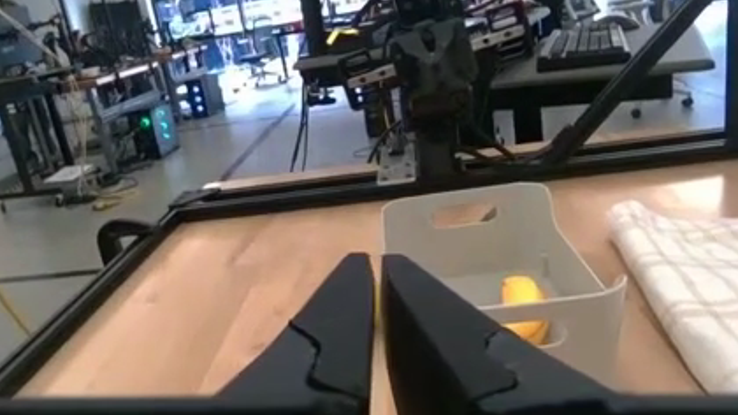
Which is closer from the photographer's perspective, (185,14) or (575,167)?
(575,167)

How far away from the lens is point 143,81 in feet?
16.705

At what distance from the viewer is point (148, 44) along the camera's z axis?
4.882 meters

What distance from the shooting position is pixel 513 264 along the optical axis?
498 mm

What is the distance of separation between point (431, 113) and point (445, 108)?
0.71 inches

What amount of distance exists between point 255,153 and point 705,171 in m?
3.959

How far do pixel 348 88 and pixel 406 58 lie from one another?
71mm

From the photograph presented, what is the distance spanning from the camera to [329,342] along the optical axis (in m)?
0.071

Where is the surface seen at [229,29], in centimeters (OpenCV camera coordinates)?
(-131.0, -166.4, 516.4)

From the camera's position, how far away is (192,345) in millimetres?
478

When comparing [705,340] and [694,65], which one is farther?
[694,65]

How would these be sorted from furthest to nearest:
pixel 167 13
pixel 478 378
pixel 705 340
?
pixel 167 13, pixel 705 340, pixel 478 378

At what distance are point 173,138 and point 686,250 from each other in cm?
504.1

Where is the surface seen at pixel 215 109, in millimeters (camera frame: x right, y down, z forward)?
(-1551, -979, 5583)

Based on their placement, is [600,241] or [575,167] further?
[575,167]

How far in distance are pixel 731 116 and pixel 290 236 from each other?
54.2 centimetres

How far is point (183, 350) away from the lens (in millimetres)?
471

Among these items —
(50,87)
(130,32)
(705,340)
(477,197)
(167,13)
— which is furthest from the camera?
(167,13)

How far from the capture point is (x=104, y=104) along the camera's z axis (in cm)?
474.4

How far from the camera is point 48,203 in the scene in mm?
4205

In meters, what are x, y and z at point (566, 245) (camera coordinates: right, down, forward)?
(0.148, 0.028, 0.443)

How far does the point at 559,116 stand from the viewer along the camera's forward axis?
1.050 meters

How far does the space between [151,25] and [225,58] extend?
0.736 metres
